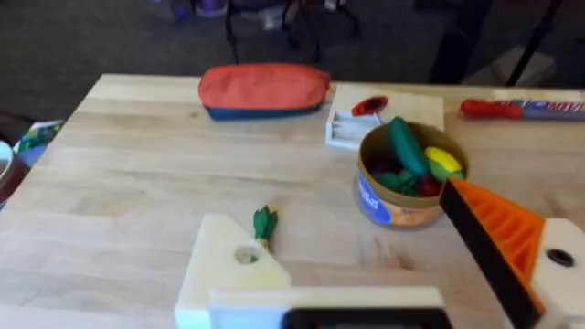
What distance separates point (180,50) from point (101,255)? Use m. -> Around 2.314 meters.
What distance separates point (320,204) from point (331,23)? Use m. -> Around 2.432 meters.
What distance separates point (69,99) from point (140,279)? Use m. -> Around 2.183 meters.
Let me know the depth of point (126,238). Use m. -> Around 0.484 meters.
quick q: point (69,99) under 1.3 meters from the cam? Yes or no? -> No.
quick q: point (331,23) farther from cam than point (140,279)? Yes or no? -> Yes.
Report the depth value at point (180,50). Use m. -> Around 2.483 meters.
